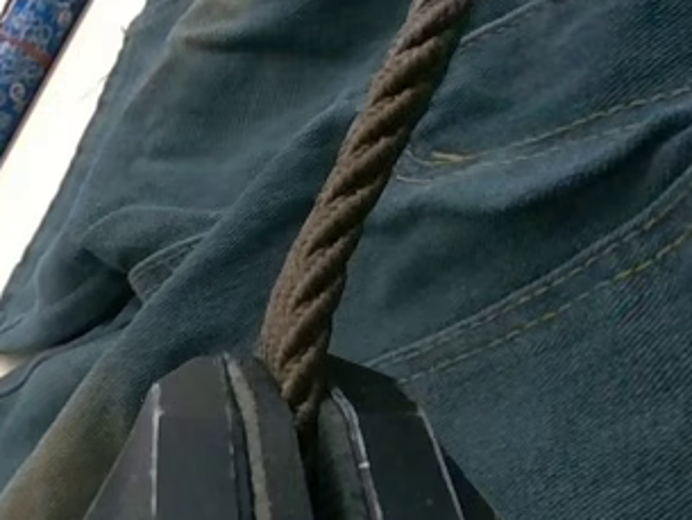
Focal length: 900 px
(1) Estimate how far from the lens the point at column 218, row 96 is. (in millimeters)
Solution: Around 317 mm
(2) Could you estimate how far the point at column 647, row 366 is from the camera in millimeters?
Solution: Around 162 mm
(3) Now find how far the point at column 557, row 362 is from the point at column 591, row 457. (in millimeters)
Solution: Around 22 mm
(4) Could you tell me how far apart the point at column 203, row 468 and the point at column 218, row 96 really are in millimeters?
Solution: Around 263 mm
(5) Say the depth of the point at column 203, row 468. (in millimeters)
Solution: Around 66 mm
(6) Is the point at column 287, row 42 at less than 200 mm from the camera?
Solution: No
(7) How much distance separates the camera from the point at column 591, row 457 in millimeters?
Solution: Around 162 mm
